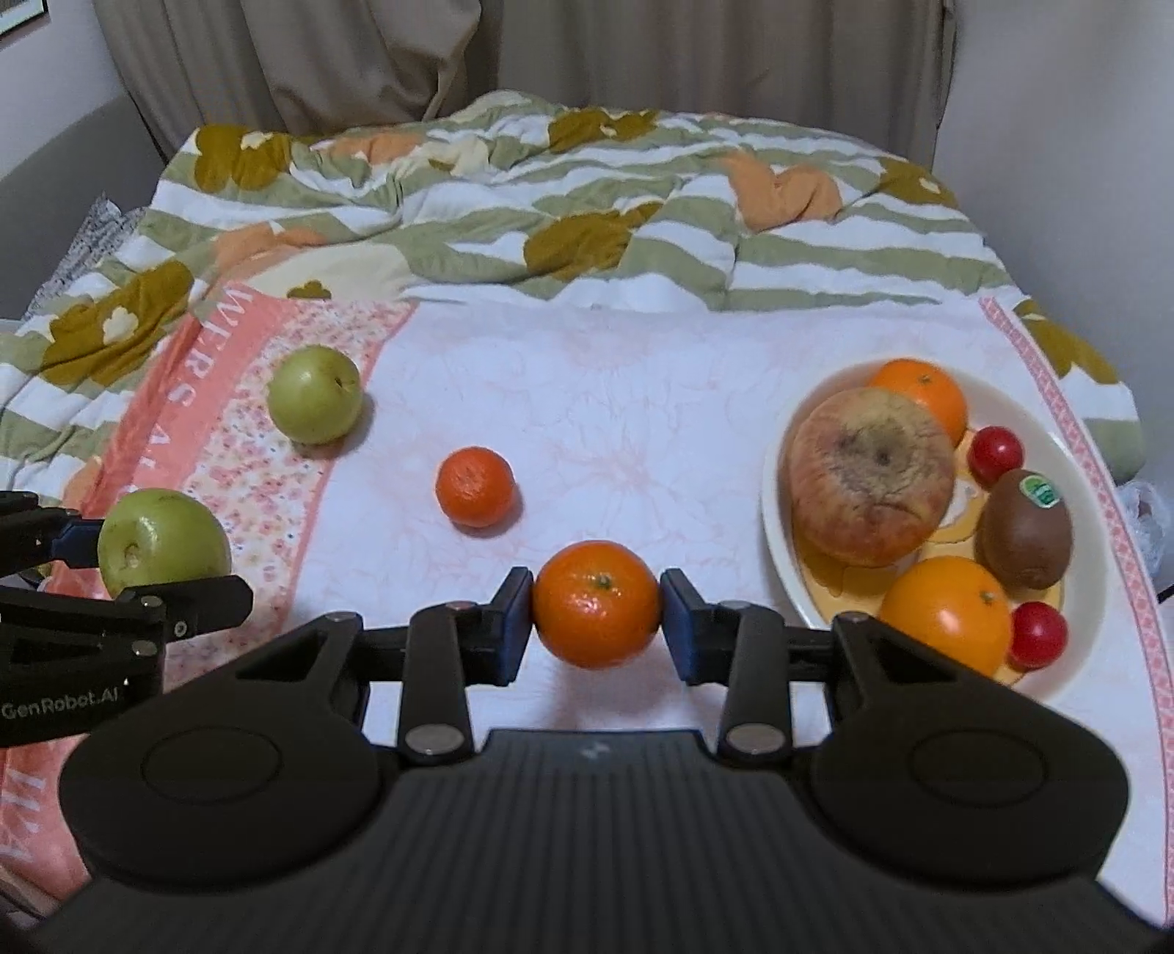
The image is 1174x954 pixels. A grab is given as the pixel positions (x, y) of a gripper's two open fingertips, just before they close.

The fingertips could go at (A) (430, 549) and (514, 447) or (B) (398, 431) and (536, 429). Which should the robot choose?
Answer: A

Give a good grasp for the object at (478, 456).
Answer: [[423, 522], [537, 477]]

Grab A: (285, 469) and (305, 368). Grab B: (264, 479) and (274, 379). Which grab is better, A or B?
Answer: A

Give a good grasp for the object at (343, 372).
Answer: [[262, 422], [380, 395]]

